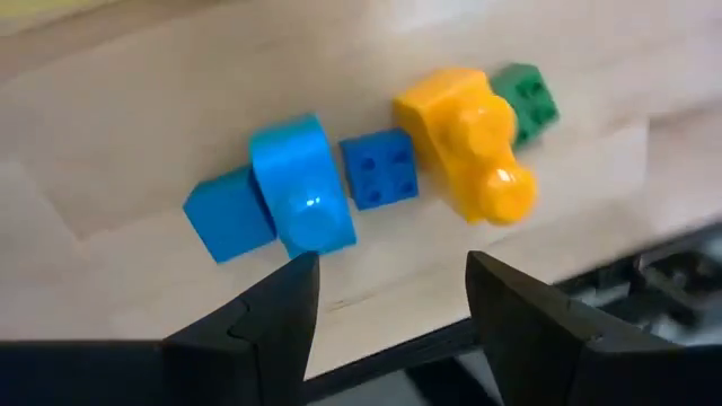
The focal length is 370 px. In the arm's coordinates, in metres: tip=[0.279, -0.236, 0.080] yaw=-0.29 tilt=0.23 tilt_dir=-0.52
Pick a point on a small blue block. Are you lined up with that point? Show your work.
Small blue block: at (377, 152)
Spot straight below the gripper: (351, 188)
Offset right in the image ≈ 0.012 m
Offset up in the image ≈ 0.017 m
Image right, in the arm's axes = (cos(yaw), sin(yaw)) = (cos(-0.29), sin(-0.29)) = (0.958, -0.286)
Image up, in the arm's axes = (-sin(yaw), cos(yaw)) = (0.286, 0.958)
Move = offset right × image right + offset up × image up = 0.012 × (0.958, -0.286) + 0.017 × (0.286, 0.958) = (0.016, 0.013) m
New position = tip + move = (0.279, -0.236) + (0.016, 0.013) = (0.295, -0.223) m
Distance to move = √(0.016² + 0.013²) = 0.021 m
Lined up (within 0.02 m)? 0.021 ≥ 0.02, so no
